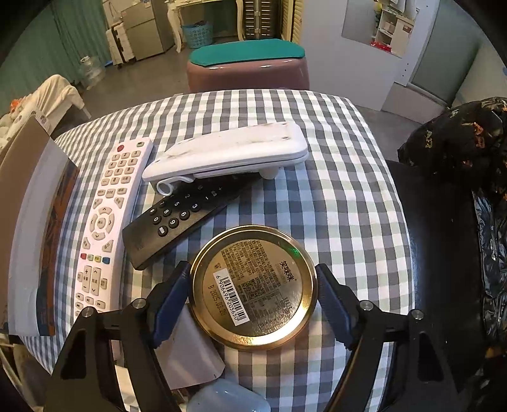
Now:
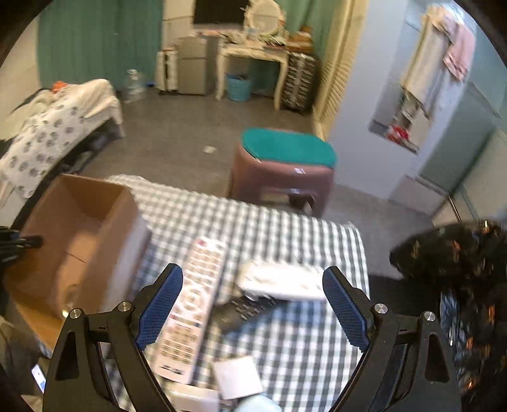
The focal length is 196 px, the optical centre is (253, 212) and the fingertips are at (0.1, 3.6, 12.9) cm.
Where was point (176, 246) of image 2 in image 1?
[98, 168]
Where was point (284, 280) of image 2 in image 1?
[218, 144]
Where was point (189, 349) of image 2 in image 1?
[100, 303]
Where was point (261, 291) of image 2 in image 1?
[176, 173]
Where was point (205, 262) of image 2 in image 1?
[120, 168]
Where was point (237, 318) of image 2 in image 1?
[155, 235]
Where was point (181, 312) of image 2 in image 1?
[89, 246]
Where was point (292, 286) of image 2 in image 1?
[234, 146]
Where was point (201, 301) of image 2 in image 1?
[110, 221]
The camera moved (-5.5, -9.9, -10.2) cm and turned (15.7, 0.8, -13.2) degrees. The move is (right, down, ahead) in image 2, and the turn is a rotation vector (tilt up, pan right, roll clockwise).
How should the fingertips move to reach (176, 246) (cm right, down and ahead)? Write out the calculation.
Same point in image 1: (98, 168)
Lens distortion: too large to triangulate
Estimated depth ≈ 29.0 cm
Right of the camera ≈ -12.2 cm
Down from the camera ≈ 5.4 cm
From the fingertips = (right, down, depth) - fingertips = (-12.2, 5.4, 29.0) - (0.1, 3.6, 12.9) = (-12.3, 1.8, 16.1) cm
Between the fingers? no
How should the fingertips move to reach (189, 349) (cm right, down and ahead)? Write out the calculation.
Same point in image 1: (100, 303)
Lens distortion: too large to triangulate
Estimated depth ≈ 18.4 cm
Right of the camera ≈ -7.7 cm
Down from the camera ≈ 16.5 cm
From the fingertips = (right, down, depth) - fingertips = (-7.7, 16.5, 18.4) - (0.1, 3.6, 12.9) = (-7.8, 12.9, 5.5) cm
Between the fingers? no
